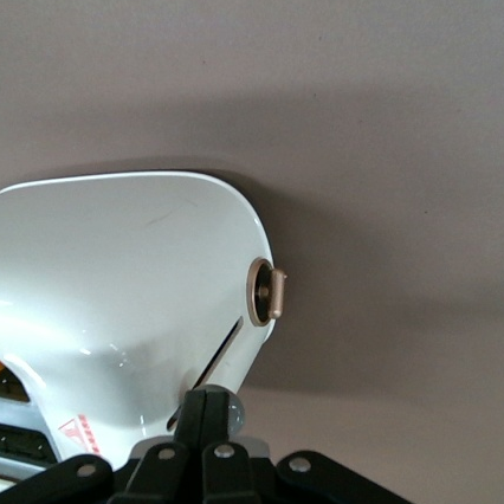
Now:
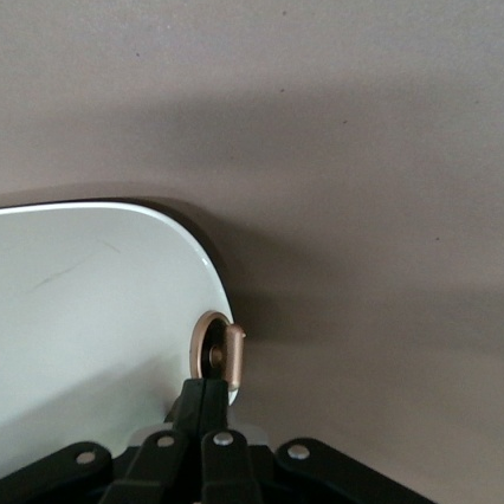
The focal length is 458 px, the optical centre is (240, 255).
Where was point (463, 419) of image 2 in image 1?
[440, 353]
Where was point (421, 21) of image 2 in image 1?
[420, 50]
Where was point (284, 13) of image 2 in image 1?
[319, 38]
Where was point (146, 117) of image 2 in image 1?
[208, 109]
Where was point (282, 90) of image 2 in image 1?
[314, 94]
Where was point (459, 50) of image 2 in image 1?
[446, 72]
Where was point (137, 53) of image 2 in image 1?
[205, 61]
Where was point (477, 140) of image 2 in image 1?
[457, 138]
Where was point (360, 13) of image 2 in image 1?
[375, 42]
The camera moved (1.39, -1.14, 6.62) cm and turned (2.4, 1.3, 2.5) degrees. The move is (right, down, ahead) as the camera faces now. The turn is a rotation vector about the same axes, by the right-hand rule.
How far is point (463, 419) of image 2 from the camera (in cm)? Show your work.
In image 1: (440, 353)
Lens distortion: small
With the camera's turn undone = (440, 353) rotated by (-2.4, -1.3, -2.5) degrees = (434, 364)
Disparity in y = 364 - 419 = -55 px
Pixels from centre = 364 - 255 = 109 px
Depth = (focal length × move down - pixels from centre × move ahead) / disparity = (458 × (-1.14) - 109 × 6.62) / (-55) = (-522.12 - 721.58) / (-55) = -1243.7 / (-55) = 22.6 cm
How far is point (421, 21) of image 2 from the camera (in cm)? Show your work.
In image 1: (420, 50)
Lens distortion: small
With the camera's turn undone = (420, 50) rotated by (-2.4, -1.3, -2.5) degrees = (397, 67)
Disparity in y = 67 - 21 = 46 px
Pixels from centre = 67 - 255 = -188 px
Depth = (focal length × move down - pixels from centre × move ahead) / disparity = (458 × (-1.14) - (-188) × 6.62) / 46 = (-522.12 - (-1244.56)) / 46 = 722.44 / 46 = 15.7 cm
